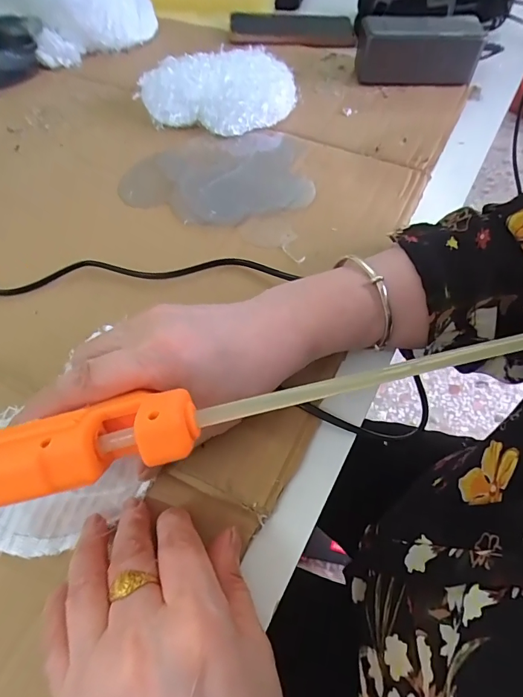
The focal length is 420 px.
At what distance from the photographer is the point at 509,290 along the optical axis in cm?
25.5

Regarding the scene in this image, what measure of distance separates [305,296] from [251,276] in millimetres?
94

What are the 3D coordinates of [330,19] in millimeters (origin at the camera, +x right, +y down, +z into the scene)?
(99, -478, 613)

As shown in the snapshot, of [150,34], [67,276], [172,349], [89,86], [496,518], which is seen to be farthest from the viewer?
[150,34]

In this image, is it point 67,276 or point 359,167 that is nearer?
point 67,276

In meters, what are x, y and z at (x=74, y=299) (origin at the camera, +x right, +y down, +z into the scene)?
(-0.140, -0.037, 0.317)

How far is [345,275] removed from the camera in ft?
0.837

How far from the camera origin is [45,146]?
43.8 centimetres

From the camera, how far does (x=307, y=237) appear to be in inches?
13.63

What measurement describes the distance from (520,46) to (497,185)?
1275mm

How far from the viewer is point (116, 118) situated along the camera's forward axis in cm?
45.5

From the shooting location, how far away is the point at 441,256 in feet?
0.852

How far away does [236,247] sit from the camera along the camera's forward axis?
0.352m

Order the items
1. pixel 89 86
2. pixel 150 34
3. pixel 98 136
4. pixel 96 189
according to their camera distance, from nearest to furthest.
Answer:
pixel 96 189 < pixel 98 136 < pixel 89 86 < pixel 150 34

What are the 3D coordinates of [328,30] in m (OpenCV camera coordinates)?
(0.092, -0.440, 0.584)

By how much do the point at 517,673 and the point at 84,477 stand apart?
0.569 ft

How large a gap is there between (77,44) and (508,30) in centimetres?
54.9

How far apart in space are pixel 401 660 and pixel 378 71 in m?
0.549

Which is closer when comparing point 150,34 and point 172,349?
point 172,349

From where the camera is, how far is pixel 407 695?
239 mm

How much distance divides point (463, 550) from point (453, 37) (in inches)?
20.24

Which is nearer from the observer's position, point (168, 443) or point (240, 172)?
point (168, 443)

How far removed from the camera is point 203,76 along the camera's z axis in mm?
431
